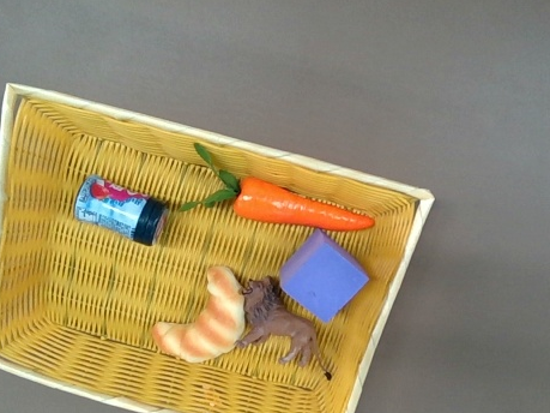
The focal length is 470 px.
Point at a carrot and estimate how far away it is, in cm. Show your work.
Location: (297, 204)
Opposite edges: (225, 185), (373, 221)
Span in pixels = √((373 − 225)² + (221 − 185)²) = 152 px
Physical span ≈ 15.4 cm
Distance from the camera = focal length × physical span / span in pixels = 470 × 15.4 / 152 = 47.6 cm
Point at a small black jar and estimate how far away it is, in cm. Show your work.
Location: (122, 210)
Opposite edges: (78, 194), (161, 227)
Span in pixels = √((161 − 78)² + (227 − 194)²) = 89 px
Physical span ≈ 8.2 cm
Distance from the camera = focal length × physical span / span in pixels = 470 × 8.2 / 89 = 43.3 cm
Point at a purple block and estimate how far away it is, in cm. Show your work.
Location: (322, 275)
Opposite edges: (295, 253), (349, 302)
Span in pixels = √((349 − 295)² + (302 − 253)²) = 73 px
Physical span ≈ 7.4 cm
Distance from the camera = focal length × physical span / span in pixels = 470 × 7.4 / 73 = 47.6 cm
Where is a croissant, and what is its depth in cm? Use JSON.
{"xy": [201, 322], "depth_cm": 49.3}
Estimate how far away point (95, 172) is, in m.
0.474
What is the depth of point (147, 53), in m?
0.452
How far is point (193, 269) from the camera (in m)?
0.505
